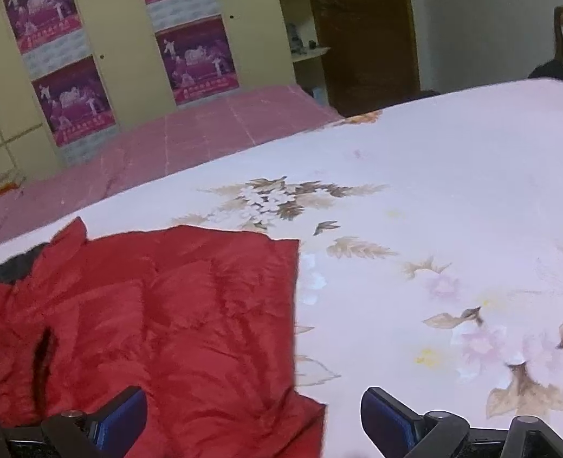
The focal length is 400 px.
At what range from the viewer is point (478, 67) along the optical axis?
8.091ft

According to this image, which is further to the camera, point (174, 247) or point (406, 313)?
point (174, 247)

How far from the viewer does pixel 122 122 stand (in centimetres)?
217.8

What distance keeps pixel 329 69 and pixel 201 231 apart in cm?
277.6

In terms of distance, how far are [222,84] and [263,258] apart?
7.114ft

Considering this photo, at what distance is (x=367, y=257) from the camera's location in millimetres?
306

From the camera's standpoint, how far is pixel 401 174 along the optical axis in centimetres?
40.7

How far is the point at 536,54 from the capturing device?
1888mm

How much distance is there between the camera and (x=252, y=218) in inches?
15.17

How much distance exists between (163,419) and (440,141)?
1.409 feet

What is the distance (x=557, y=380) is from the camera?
0.595ft

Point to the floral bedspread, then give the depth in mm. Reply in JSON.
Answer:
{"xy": [499, 224], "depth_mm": 309}

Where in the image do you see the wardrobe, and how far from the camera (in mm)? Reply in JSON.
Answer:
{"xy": [103, 29], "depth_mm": 1890}

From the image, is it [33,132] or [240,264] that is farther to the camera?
[33,132]

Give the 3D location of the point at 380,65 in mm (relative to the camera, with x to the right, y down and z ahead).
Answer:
(770, -1291, 2922)

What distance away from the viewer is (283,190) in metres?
0.422

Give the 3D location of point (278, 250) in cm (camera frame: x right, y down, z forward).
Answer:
(-0.2, 1.6, 30.8)

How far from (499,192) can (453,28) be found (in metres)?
2.866

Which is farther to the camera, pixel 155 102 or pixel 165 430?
pixel 155 102
